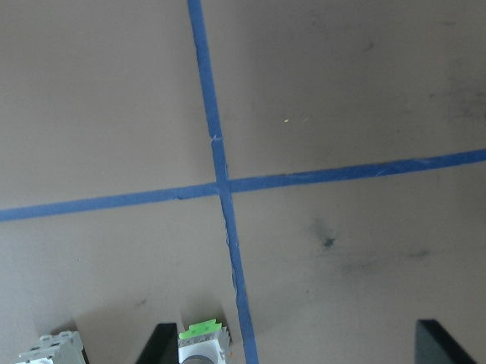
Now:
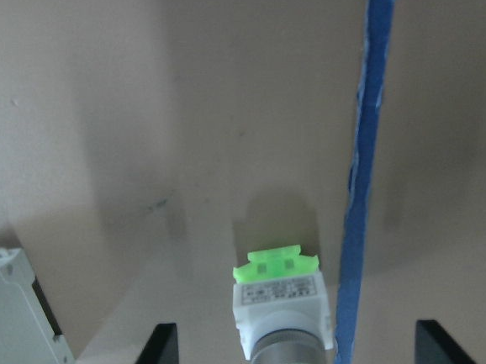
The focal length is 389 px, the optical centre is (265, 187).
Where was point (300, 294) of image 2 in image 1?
[205, 340]
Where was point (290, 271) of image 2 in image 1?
[205, 330]
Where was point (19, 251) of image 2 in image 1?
[76, 332]
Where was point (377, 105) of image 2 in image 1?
[236, 245]
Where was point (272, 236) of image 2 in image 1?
[201, 315]
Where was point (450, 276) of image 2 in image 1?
[305, 332]
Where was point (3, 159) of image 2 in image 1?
[72, 286]
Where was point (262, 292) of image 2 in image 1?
[189, 341]
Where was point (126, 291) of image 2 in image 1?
[129, 353]
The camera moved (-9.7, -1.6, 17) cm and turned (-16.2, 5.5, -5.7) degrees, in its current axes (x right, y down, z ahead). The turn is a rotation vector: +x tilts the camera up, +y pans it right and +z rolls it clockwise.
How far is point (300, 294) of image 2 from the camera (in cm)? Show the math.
Match in image 1: (205, 340)
Lens distortion: small
With the camera's turn undone = (205, 340) rotated by (16.2, -5.5, 5.7) degrees = (162, 217)
Parallax in x = 162 - 300 = -138 px
Pixels from centre = 162 - 265 = -103 px
Depth = (focal length × move right - pixels from centre × move ahead) / parallax = (389 × (-9.7) - (-103) × 17) / (-138) = (-3773.3 - (-1751)) / (-138) = -2022.3 / (-138) = 14.7 cm
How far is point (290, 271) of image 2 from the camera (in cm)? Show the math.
Match in image 1: (205, 330)
Lens distortion: small
With the camera's turn undone = (205, 330) rotated by (16.2, -5.5, 5.7) degrees = (162, 208)
Parallax in x = 162 - 290 = -128 px
Pixels from centre = 162 - 265 = -103 px
Depth = (focal length × move right - pixels from centre × move ahead) / parallax = (389 × (-9.7) - (-103) × 17) / (-128) = (-3773.3 - (-1751)) / (-128) = -2022.3 / (-128) = 15.8 cm
